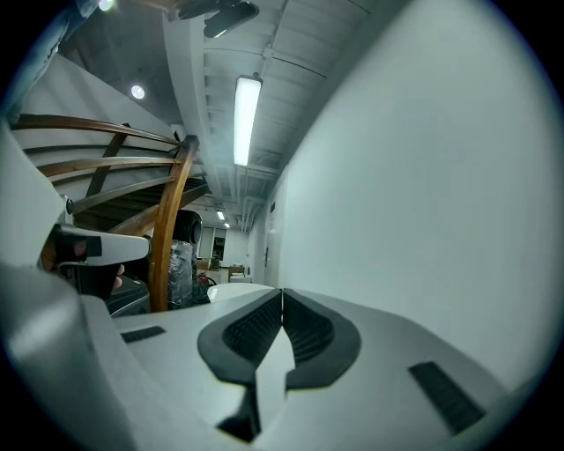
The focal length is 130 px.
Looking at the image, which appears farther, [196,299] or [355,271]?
[196,299]

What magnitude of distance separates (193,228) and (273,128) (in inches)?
72.24

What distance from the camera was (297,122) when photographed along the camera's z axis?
1.00m

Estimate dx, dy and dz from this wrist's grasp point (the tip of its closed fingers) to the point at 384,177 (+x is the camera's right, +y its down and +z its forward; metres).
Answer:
(0.314, -0.203, 0.225)

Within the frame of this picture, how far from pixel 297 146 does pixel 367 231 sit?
0.94m

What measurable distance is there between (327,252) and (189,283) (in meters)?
1.80

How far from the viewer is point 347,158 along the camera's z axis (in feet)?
1.59

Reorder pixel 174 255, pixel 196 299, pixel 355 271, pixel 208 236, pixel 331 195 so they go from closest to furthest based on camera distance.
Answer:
pixel 355 271 < pixel 331 195 < pixel 174 255 < pixel 196 299 < pixel 208 236

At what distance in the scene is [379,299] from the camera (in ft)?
1.03

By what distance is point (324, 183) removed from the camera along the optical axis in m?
0.64

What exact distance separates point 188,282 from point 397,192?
2059 millimetres

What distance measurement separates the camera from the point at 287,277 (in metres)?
1.04

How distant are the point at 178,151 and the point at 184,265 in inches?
48.38

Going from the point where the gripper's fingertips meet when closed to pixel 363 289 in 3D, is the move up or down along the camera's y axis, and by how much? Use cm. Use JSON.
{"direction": "down", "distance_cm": 15.1}

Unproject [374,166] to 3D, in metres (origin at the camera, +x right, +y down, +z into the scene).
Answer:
(0.300, -0.198, 0.366)

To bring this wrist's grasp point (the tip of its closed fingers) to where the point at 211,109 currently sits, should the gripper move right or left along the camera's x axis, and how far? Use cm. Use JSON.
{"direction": "left", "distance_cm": 60.1}

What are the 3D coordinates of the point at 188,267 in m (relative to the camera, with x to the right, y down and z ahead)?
(-1.176, 0.500, 1.441)

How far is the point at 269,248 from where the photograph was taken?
1.69 m

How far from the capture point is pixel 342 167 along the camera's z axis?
517mm

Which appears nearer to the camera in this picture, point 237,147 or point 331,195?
point 331,195

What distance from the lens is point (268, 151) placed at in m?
1.36

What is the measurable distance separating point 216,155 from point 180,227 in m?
1.23

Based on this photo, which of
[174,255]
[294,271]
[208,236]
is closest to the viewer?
[294,271]

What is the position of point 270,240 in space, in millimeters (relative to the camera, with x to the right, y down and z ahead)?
(-153, 159, 1671)

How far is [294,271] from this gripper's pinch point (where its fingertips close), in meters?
0.86

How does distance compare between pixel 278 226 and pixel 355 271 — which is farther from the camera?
pixel 278 226

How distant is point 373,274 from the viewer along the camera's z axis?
353mm
